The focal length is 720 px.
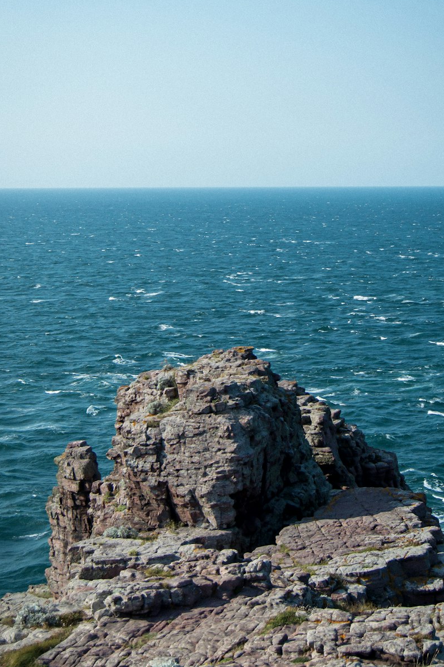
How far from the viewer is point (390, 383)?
72.0m

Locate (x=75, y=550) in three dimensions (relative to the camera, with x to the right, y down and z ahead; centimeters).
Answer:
(-547, 815, 2714)

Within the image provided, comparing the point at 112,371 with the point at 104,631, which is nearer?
the point at 104,631

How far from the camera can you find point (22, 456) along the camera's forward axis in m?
58.2

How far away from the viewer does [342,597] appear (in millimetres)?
22645

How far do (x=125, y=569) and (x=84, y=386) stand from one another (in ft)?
163

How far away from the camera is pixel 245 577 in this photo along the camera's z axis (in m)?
22.7

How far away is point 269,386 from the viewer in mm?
31535

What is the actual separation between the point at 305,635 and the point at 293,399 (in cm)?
1474

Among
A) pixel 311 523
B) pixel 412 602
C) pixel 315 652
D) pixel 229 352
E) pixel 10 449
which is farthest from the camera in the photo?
pixel 10 449

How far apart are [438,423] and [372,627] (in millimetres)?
44524

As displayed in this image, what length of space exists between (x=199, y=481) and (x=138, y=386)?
7.82 m

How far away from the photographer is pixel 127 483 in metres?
29.2

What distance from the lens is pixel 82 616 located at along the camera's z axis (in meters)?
22.0

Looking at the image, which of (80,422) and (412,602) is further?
(80,422)

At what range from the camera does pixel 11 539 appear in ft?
158

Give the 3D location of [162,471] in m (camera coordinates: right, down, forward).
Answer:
(-2.32, 5.43, 28.28)

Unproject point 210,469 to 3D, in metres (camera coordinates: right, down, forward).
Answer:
(-0.43, 5.20, 27.61)

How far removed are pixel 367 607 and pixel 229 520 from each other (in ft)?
23.2

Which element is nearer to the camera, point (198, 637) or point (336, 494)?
point (198, 637)

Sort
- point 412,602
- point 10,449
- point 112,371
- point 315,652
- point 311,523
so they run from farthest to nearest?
point 112,371
point 10,449
point 311,523
point 412,602
point 315,652

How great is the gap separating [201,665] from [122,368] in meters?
59.3

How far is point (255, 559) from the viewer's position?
82.7ft
